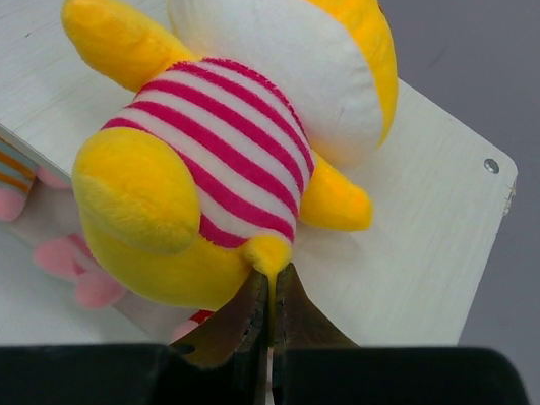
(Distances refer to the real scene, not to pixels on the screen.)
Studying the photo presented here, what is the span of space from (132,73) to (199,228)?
0.209ft

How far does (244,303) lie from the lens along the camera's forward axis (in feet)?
0.330

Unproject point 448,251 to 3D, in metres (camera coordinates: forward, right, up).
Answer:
(0.227, 0.104, -0.029)

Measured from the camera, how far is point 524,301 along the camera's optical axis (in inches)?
15.02

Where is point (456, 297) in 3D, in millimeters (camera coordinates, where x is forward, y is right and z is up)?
(214, 102, -52)

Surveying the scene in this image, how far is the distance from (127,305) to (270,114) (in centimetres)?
36.0

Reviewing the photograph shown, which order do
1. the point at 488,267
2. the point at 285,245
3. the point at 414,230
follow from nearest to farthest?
1. the point at 285,245
2. the point at 414,230
3. the point at 488,267

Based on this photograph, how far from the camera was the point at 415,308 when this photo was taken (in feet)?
0.672

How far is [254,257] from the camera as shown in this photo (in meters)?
0.132

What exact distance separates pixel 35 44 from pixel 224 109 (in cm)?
15.1

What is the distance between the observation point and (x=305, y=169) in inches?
6.02

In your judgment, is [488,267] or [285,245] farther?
[488,267]

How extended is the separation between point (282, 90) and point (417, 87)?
0.876 ft

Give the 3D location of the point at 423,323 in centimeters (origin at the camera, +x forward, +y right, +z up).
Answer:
(20.2, 8.0, -6.3)

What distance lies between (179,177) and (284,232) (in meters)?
0.042

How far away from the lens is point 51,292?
486 mm

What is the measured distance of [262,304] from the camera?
0.101 m

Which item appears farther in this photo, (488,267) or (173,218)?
(488,267)

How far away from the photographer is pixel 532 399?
429 mm

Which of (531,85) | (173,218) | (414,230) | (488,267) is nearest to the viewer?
(173,218)

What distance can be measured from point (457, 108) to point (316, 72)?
0.828ft

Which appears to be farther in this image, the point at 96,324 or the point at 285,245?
the point at 96,324

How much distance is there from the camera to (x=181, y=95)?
13.5 centimetres
